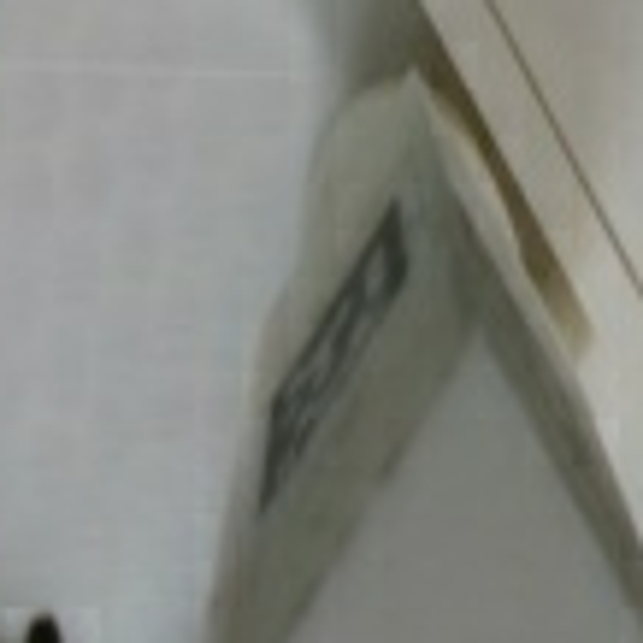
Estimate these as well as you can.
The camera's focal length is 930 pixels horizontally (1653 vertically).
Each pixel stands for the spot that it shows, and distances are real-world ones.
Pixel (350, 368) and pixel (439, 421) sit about 2.1 cm from each other.
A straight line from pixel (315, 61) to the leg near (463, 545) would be 9.0 cm long.
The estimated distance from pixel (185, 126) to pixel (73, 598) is 5.1 cm.
